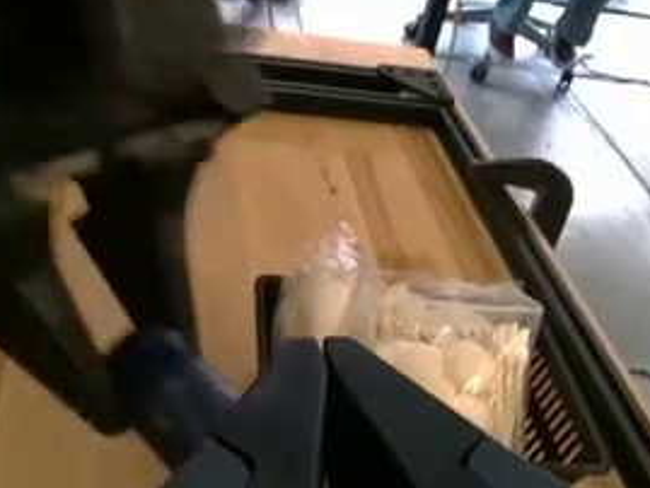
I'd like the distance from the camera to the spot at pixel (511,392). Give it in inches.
15.0
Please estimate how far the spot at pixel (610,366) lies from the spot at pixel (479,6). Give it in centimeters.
295.2
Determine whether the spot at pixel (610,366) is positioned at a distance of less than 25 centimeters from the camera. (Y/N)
N
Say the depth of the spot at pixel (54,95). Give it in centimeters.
21.2
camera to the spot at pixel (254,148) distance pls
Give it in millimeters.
622
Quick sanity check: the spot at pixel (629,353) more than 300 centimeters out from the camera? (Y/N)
N
